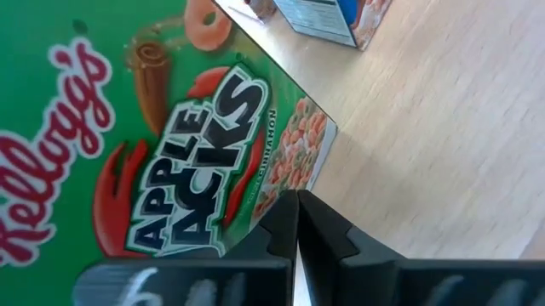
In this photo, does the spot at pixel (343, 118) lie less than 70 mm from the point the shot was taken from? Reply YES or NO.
NO.
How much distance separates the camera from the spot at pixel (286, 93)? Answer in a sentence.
The distance between the lens and the spot at pixel (286, 93) is 92 mm.
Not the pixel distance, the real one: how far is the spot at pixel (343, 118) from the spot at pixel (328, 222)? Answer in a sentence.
The distance from the spot at pixel (343, 118) to the spot at pixel (328, 222) is 67 mm.
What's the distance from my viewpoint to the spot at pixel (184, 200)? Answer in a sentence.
Relative to the camera, the spot at pixel (184, 200) sits at a depth of 72 mm.
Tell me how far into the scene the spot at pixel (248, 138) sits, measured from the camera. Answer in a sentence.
In this image, the depth of the spot at pixel (248, 138) is roughly 84 mm.
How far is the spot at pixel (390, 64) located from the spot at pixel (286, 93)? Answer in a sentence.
The Euclidean distance from the spot at pixel (390, 64) to the spot at pixel (286, 93) measures 62 mm.
